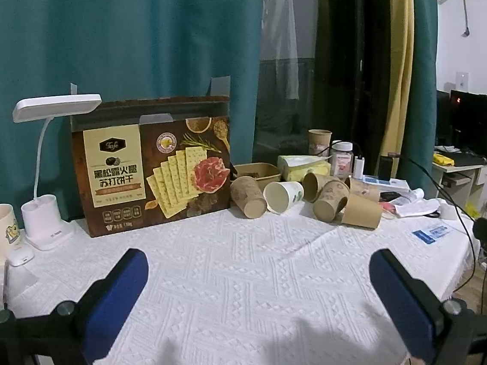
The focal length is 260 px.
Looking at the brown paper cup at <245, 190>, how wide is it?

63 mm

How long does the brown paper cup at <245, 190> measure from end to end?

106 mm

